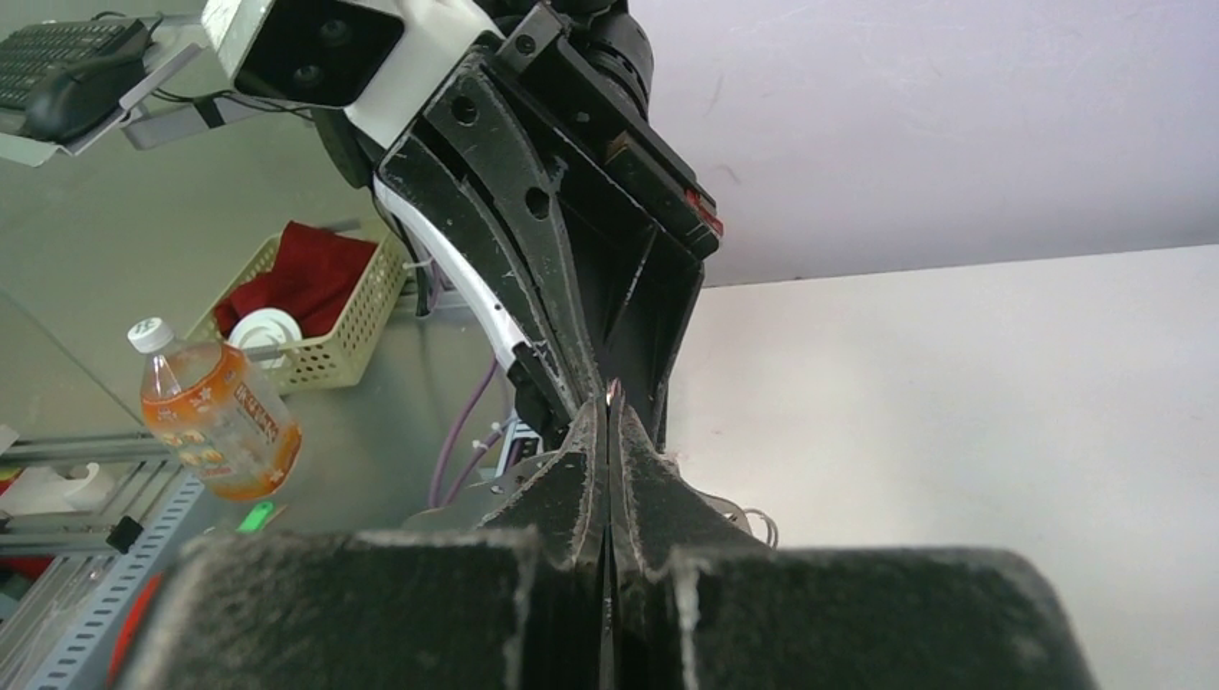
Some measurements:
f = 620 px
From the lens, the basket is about 71.2cm away.
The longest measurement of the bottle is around 19.7cm.
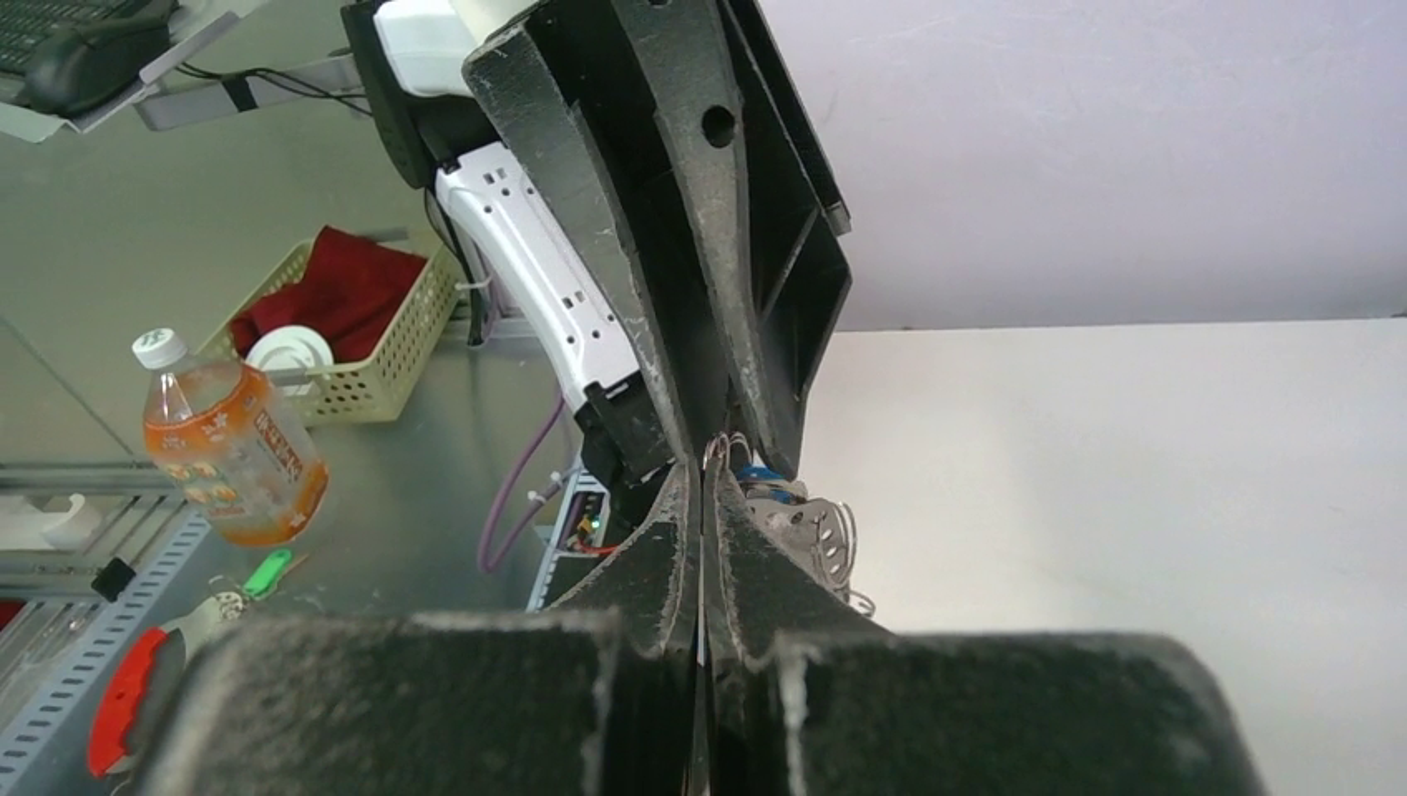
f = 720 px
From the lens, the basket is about 70.9cm away.
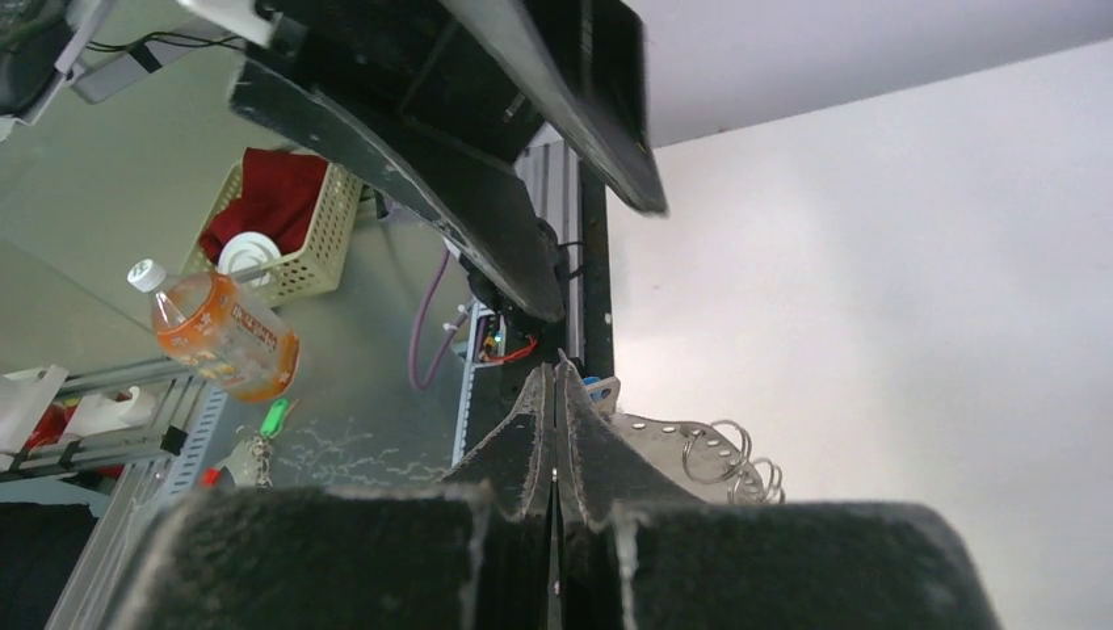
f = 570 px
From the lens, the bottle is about 58.9cm away.
